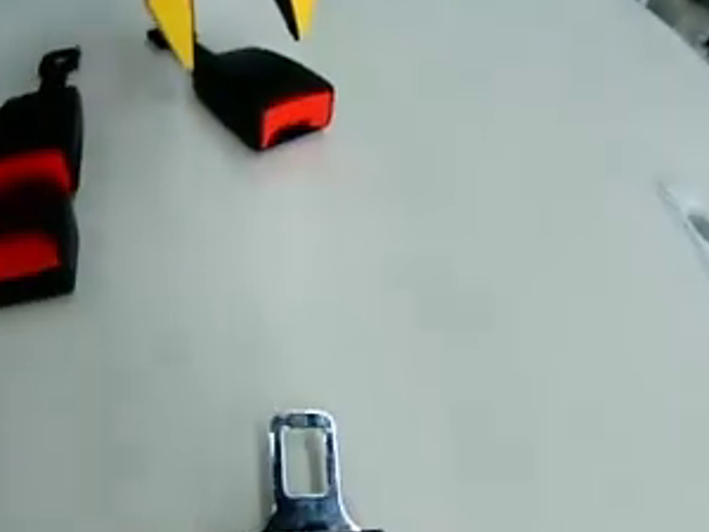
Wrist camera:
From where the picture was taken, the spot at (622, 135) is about 38 centimetres away.
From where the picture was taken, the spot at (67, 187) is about 19 centimetres away.
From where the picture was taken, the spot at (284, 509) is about 14 centimetres away.
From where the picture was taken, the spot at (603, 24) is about 60 centimetres away.
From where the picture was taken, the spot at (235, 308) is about 19 centimetres away.
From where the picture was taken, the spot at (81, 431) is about 15 centimetres away.
